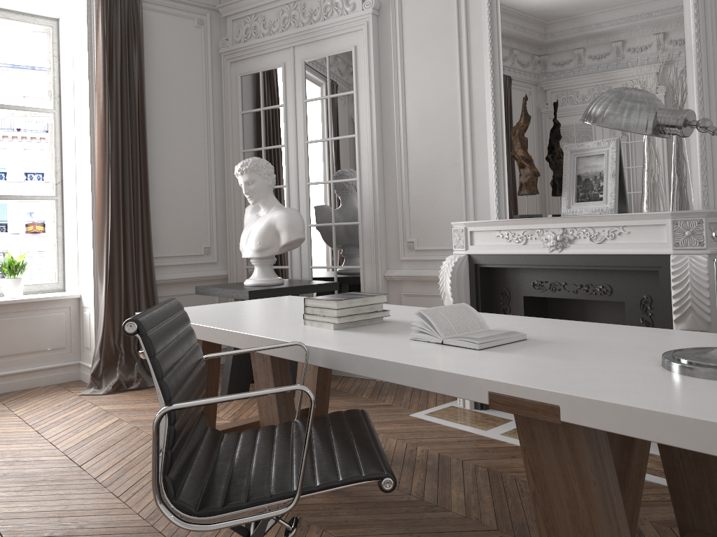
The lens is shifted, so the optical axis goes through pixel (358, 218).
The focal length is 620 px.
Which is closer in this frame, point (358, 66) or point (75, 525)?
point (75, 525)

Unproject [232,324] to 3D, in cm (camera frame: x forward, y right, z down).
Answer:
(243, -50, 42)

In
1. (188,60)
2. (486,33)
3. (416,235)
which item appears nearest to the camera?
(486,33)

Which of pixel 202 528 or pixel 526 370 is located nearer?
pixel 202 528

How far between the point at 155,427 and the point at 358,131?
3.59 m

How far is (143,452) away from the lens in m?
3.19

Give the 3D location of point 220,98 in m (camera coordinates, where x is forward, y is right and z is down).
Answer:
(5.53, -1.23, -1.07)

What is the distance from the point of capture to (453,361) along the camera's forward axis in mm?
1605

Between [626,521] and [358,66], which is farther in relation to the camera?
[358,66]

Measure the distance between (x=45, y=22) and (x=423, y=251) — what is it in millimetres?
3708

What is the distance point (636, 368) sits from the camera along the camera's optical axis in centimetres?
145

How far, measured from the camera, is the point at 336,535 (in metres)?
2.24

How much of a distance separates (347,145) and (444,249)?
3.63ft

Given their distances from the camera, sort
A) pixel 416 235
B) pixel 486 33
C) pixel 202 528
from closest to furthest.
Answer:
1. pixel 202 528
2. pixel 486 33
3. pixel 416 235

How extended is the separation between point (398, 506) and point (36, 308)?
3558 mm

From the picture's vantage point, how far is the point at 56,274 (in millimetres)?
5308

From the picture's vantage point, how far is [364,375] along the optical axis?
5.65 ft

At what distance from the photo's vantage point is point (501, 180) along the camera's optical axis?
4.03 meters

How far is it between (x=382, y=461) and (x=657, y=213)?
2.07 metres

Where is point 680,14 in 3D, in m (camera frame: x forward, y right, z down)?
(3.20, 1.66, -1.06)

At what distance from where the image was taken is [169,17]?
17.2ft

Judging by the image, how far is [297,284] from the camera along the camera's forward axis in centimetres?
439

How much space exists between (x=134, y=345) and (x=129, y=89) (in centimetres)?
200
